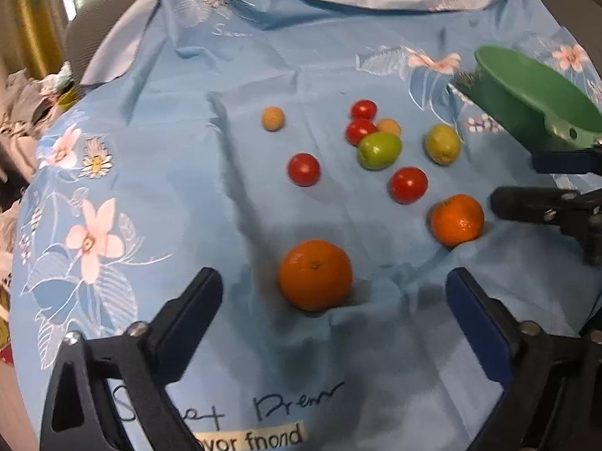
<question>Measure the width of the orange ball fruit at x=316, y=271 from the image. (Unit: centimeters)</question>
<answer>Around 4.4 centimeters.</answer>
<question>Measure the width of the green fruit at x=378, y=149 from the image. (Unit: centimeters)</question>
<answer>Around 4.0 centimeters.</answer>
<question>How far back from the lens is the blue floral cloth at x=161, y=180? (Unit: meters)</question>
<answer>Around 0.227 meters.</answer>
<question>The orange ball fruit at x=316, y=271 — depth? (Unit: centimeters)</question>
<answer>Around 15.1 centimeters.</answer>
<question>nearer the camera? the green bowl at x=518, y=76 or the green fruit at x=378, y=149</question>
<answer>The green fruit.</answer>
